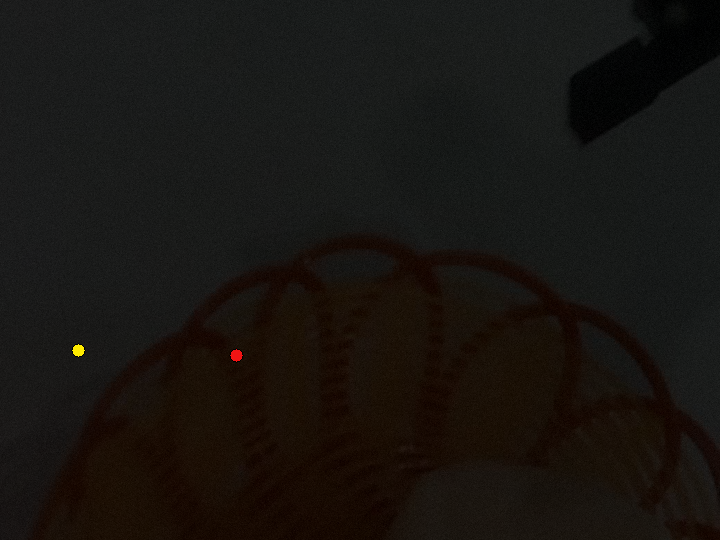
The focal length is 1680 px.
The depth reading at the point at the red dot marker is 35.0 centimeters.
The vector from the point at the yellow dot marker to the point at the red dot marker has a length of 4.7 centimeters.
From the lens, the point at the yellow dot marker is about 37.9 centimeters away.
